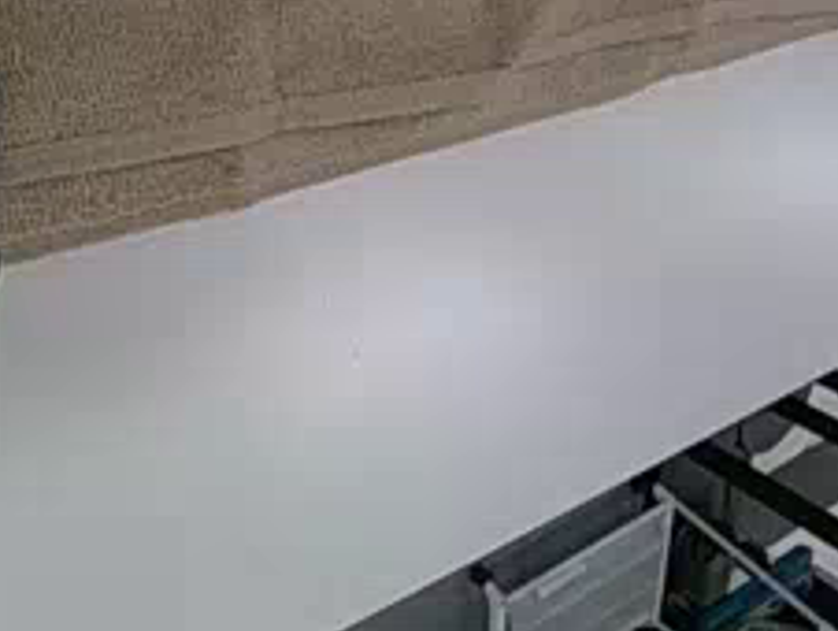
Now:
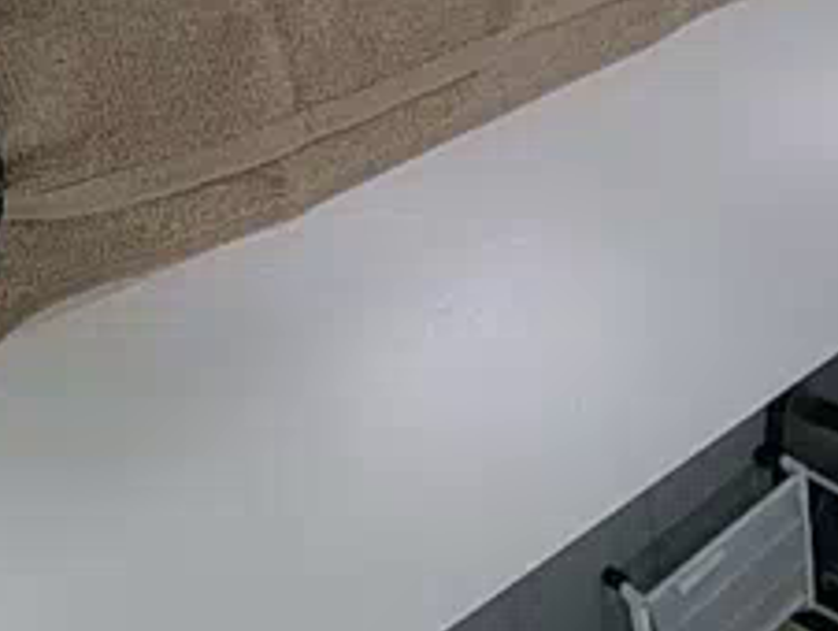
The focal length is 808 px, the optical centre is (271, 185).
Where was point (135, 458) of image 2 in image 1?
[24, 441]
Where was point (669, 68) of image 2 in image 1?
[626, 129]
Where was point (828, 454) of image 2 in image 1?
[697, 489]
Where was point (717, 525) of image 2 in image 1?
[584, 539]
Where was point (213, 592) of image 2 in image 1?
[83, 579]
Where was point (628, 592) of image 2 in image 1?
[491, 590]
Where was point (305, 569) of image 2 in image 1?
[180, 568]
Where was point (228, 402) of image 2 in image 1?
[129, 397]
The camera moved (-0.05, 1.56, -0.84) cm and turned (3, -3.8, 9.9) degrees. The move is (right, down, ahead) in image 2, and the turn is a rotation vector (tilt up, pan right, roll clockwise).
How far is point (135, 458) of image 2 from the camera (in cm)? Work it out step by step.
Match in image 1: (24, 441)
Lens distortion: small
Corrected for the turn = (24, 441) rotated by (-3, 3.8, -9.9) degrees = (128, 518)
Disparity in y = 518 - 458 = 60 px
Pixels from centre = 518 - 185 = 333 px
Depth = (focal length * move down - pixels from centre * move ahead) / disparity = (808 * 1.56 - 333 * (-0.84)) / 60 = (1260.48 - (-279.72)) / 60 = 1540.2 / 60 = 25.7 cm
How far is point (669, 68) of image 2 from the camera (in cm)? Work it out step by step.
Match in image 1: (626, 129)
Lens distortion: small
Corrected for the turn = (626, 129) rotated by (-3, 3.8, -9.9) degrees = (678, 104)
Disparity in y = 104 - 68 = 36 px
Pixels from centre = 104 - 185 = -81 px
Depth = (focal length * move down - pixels from centre * move ahead) / disparity = (808 * 1.56 - (-81) * (-0.84)) / 36 = (1260.48 - 68.04) / 36 = 1192.44 / 36 = 33.1 cm
